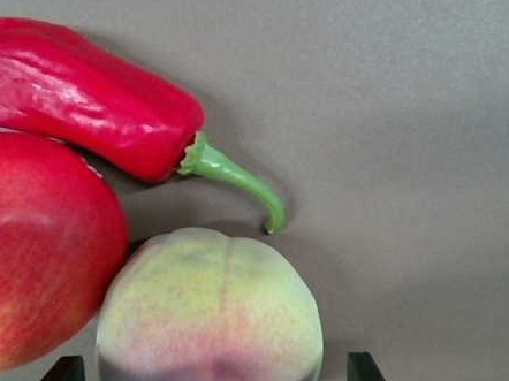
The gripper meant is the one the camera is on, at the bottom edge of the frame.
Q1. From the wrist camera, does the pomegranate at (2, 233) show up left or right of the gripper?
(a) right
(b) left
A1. (b)

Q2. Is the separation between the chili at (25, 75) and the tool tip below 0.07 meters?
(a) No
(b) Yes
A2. (a)

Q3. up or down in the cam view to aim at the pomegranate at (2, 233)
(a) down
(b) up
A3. (b)

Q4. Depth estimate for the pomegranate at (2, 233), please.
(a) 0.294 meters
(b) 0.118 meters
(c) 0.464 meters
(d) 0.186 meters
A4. (b)

